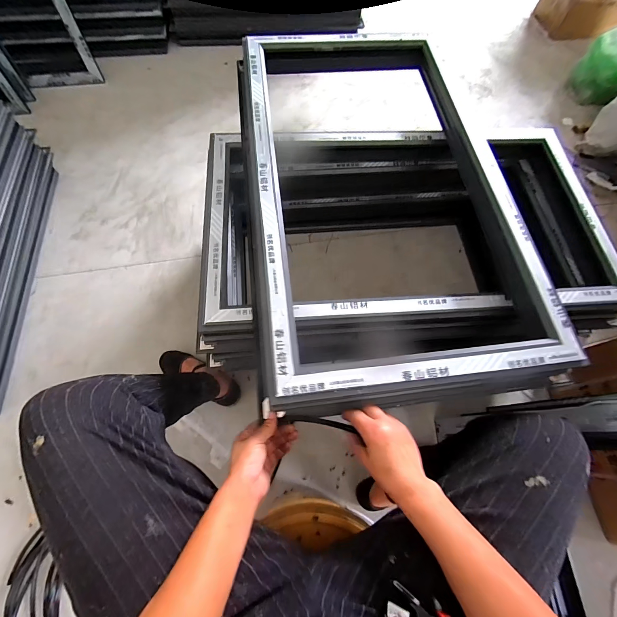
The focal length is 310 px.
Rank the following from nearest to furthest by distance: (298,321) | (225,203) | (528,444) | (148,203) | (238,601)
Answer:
1. (238,601)
2. (528,444)
3. (298,321)
4. (225,203)
5. (148,203)

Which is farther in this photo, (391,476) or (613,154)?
(613,154)

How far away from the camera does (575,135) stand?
4.406ft

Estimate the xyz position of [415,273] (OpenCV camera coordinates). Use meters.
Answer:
(0.368, -0.121, 1.053)

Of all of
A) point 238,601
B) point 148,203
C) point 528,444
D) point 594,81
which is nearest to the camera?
point 238,601

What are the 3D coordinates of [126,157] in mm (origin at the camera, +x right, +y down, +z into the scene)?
(-694, -574, 1168)

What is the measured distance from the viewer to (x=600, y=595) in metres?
0.766

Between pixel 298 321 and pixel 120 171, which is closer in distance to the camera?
pixel 298 321

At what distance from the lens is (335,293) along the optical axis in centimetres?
104.4

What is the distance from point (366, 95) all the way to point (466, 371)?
141.9cm

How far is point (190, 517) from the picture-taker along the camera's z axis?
1.273ft

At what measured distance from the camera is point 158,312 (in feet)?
3.277

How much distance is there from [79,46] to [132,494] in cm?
172.2

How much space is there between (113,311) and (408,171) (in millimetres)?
994

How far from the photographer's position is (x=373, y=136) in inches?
29.27

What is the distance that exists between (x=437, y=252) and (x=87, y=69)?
64.66 inches

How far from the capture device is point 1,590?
0.699 m

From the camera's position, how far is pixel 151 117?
1373 millimetres

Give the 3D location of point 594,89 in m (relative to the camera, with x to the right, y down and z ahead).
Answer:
(1.245, -0.955, 1.335)

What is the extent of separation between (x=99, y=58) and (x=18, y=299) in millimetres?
1129

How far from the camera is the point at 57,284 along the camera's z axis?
993mm

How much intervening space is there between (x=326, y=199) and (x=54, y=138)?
118.2 centimetres

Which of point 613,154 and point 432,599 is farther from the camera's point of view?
point 613,154
